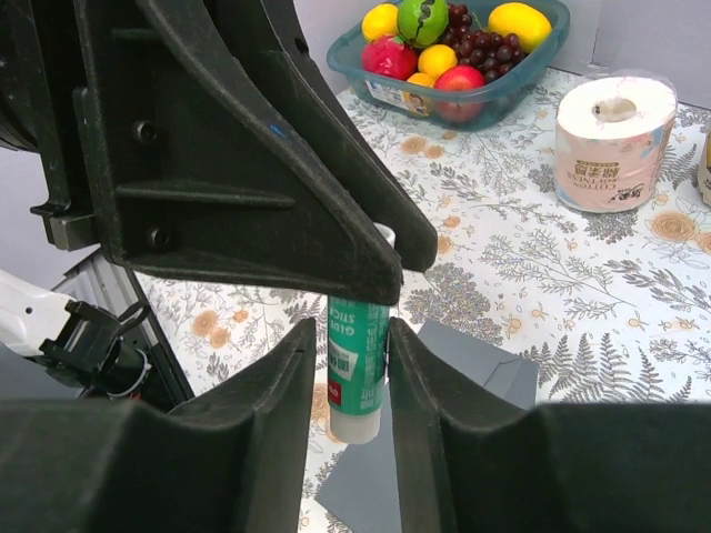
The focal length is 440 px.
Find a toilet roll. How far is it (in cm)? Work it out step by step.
Location: (616, 121)
Endpoints: (614, 211), (618, 75)
Apparent size = sqrt((618 - 614)^2 + (211 - 75)^2) = 136 px
Physical size: about 14.3 cm
Distance from the camera = focal length * physical size / apparent size = 440 * 14.3 / 136 = 46.3 cm
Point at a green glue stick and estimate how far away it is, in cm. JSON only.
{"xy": [357, 322], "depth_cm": 12.7}
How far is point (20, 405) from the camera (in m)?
0.034
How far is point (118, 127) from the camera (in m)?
0.110
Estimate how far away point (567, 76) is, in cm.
65.5
